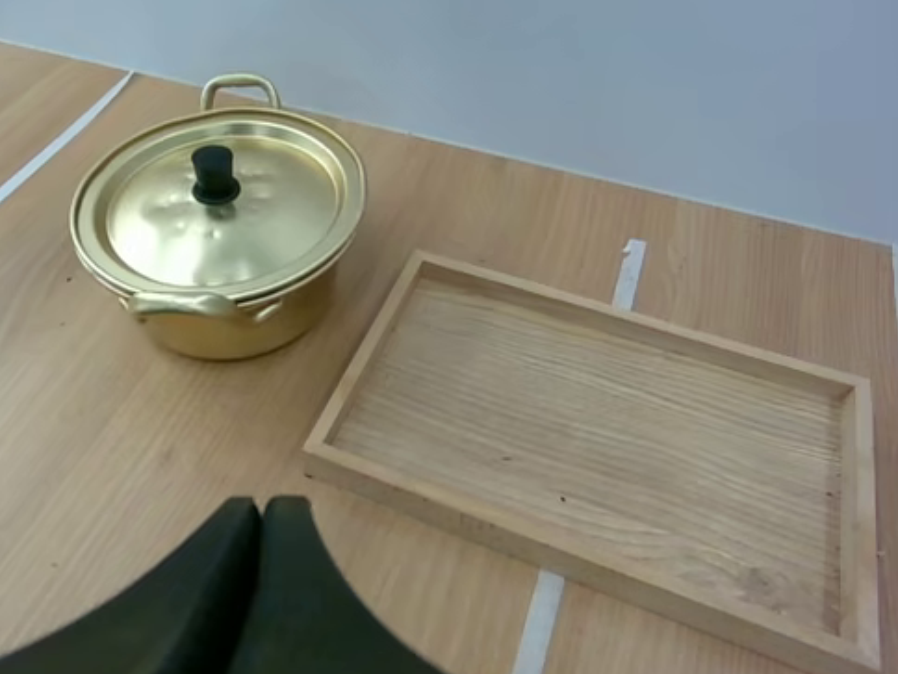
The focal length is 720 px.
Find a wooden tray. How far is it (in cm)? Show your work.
Position in the image: (681, 470)
Edges: (364, 340), (874, 540)
Span in pixels = √((874 - 364)² + (540 - 340)²) = 548 px
Real span ≈ 25.9 cm
Depth = focal length · real span / span in pixels = 720 · 25.9 / 548 = 34.0 cm
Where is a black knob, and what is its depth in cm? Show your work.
Position in the image: (216, 186)
Edges: (214, 145), (217, 202)
Span in pixels = √((217 - 214)² + (202 - 145)²) = 57 px
Real span ≈ 3.1 cm
Depth = focal length · real span / span in pixels = 720 · 3.1 / 57 = 39.2 cm
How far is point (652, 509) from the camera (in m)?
0.352
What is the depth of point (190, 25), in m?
0.584
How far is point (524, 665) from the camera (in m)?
0.314
